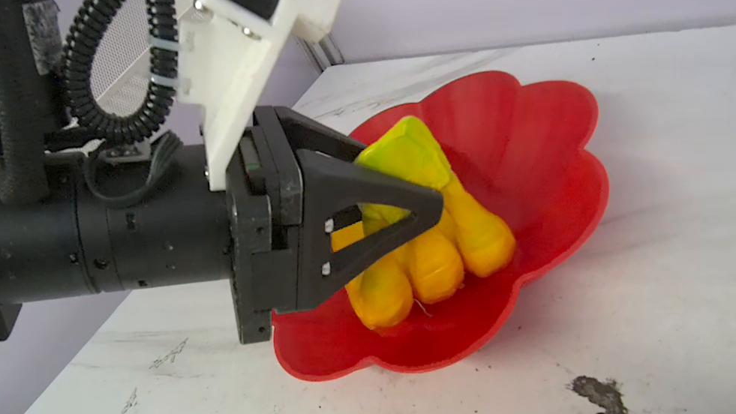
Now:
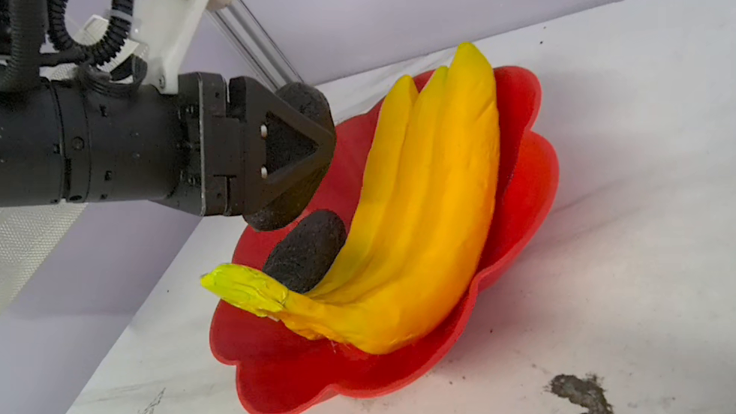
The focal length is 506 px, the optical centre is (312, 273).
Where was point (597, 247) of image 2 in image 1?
[629, 265]
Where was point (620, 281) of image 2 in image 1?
[647, 299]
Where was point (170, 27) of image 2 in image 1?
moved
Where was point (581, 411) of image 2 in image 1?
[599, 410]
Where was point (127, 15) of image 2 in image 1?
moved
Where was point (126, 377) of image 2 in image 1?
[146, 323]
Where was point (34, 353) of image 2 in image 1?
hidden
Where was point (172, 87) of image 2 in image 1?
moved
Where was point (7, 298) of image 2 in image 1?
hidden
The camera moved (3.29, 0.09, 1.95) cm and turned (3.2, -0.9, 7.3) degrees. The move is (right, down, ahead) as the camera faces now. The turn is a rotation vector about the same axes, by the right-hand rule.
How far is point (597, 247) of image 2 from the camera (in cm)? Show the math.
In image 1: (629, 265)
Lens distortion: small
Without the rotation = (629, 265) rotated by (-3.2, 0.9, -7.3) degrees = (638, 252)
Parallax in x = 638 − 597 = 41 px
Pixels from centre = 638 − 312 = 326 px
Depth = (focal length × move right − pixels from centre × move ahead) ÷ parallax = (506 × 3.29 − 326 × 1.95) ÷ 41 = (1664.74 − 635.7) ÷ 41 = 1029.04 ÷ 41 = 25.1 cm
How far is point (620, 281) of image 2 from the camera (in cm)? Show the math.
In image 1: (647, 299)
Lens distortion: small
Without the rotation = (647, 299) rotated by (-3.2, 0.9, -7.3) degrees = (662, 284)
Parallax in x = 662 − 620 = 42 px
Pixels from centre = 662 − 312 = 350 px
Depth = (focal length × move right − pixels from centre × move ahead) ÷ parallax = (506 × 3.29 − 350 × 1.95) ÷ 42 = (1664.74 − 682.5) ÷ 42 = 982.24 ÷ 42 = 23.4 cm
